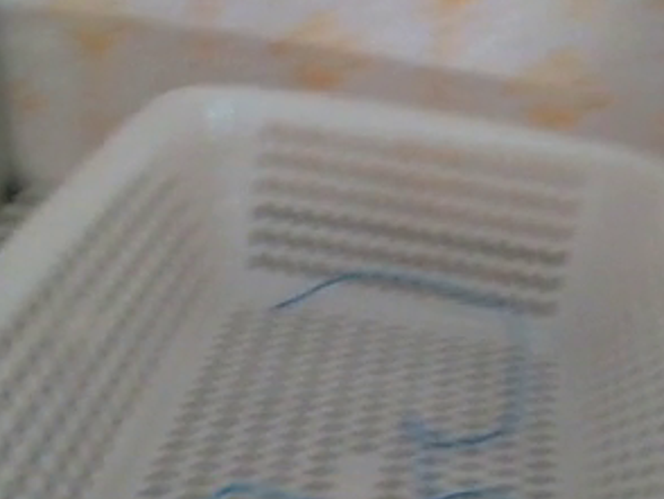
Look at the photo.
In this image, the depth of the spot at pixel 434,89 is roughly 0.541 metres.
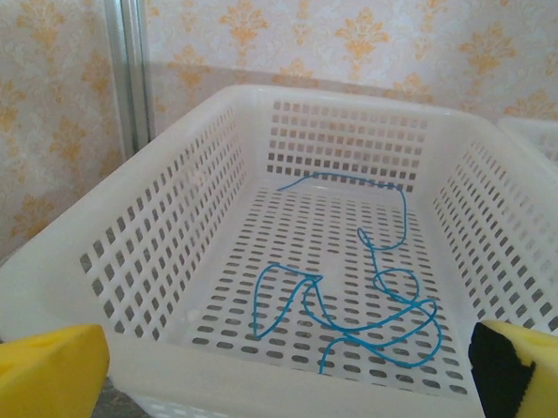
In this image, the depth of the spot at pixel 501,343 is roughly 0.080 metres.
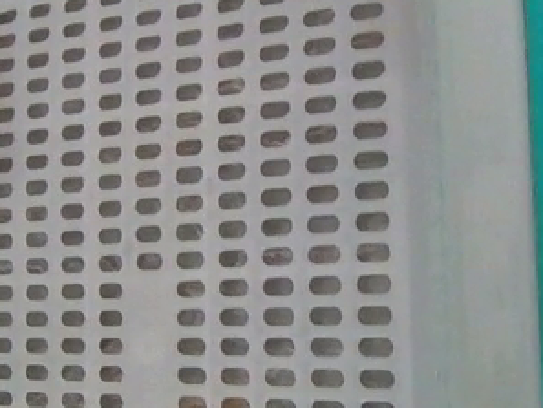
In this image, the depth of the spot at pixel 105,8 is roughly 0.267 metres.
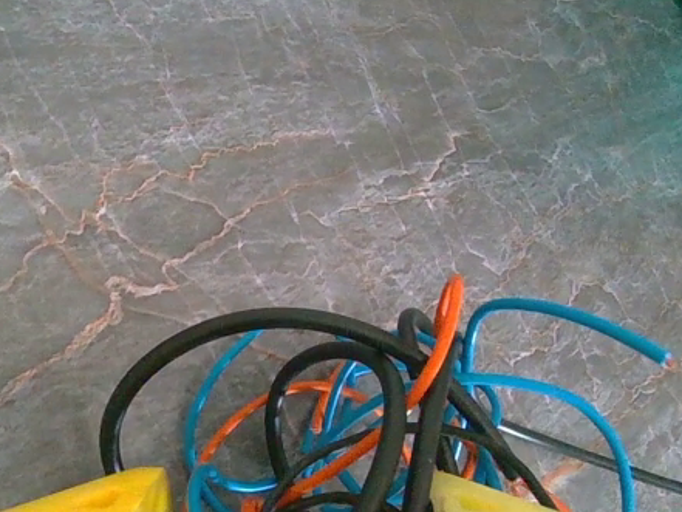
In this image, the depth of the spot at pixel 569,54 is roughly 0.221 metres.
